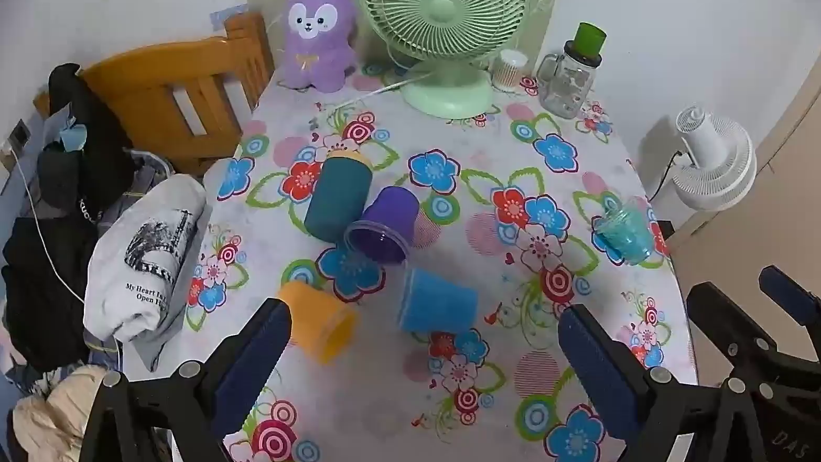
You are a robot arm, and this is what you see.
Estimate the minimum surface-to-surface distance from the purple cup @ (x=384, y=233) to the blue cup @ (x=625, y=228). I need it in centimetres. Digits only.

26

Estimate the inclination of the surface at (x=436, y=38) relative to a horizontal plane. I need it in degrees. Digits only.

75

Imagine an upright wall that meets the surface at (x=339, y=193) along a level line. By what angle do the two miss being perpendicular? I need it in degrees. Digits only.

8

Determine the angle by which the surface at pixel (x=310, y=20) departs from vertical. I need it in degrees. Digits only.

35

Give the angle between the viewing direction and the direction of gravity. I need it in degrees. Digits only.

29

